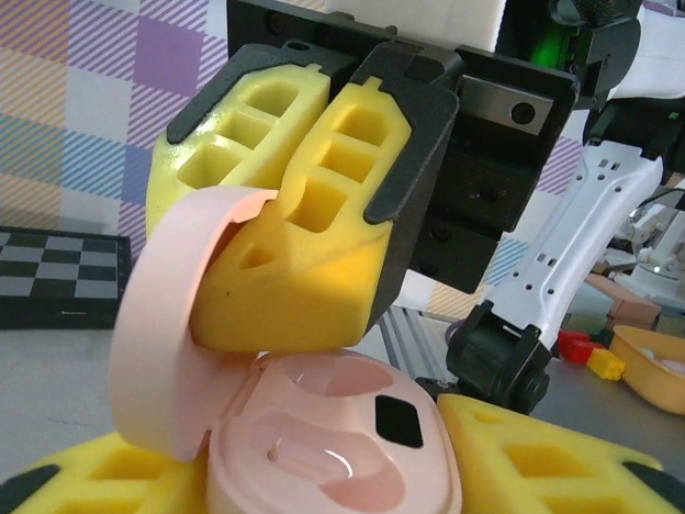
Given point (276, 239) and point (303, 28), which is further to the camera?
point (303, 28)

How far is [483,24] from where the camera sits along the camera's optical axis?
116 millimetres

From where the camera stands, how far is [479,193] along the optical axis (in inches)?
5.00

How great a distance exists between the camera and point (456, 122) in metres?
0.123

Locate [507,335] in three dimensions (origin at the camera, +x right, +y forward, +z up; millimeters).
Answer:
(149, 390, -71)

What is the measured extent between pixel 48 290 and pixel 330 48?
0.456m

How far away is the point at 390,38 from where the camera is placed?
0.111 meters

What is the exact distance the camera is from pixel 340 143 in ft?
0.283

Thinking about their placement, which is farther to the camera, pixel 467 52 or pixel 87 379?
pixel 87 379

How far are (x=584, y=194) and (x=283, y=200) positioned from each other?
0.397m

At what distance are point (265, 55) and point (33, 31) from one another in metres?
0.665

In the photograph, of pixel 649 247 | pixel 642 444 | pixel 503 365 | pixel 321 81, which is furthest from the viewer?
pixel 649 247

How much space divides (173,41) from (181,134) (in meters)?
0.603

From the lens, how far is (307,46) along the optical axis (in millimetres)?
113

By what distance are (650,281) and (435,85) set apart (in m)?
1.343

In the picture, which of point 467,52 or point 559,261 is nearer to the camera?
point 467,52

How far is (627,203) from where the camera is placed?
383mm

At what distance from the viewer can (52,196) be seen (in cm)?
64.7

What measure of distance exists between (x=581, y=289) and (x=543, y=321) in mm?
553

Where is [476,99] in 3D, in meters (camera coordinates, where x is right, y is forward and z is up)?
(0.036, 0.117, 0.043)

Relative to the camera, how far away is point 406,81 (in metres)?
0.097

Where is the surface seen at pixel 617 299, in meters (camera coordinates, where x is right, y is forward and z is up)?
(0.534, 0.840, -0.082)

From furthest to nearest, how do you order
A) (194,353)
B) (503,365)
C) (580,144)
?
1. (580,144)
2. (503,365)
3. (194,353)
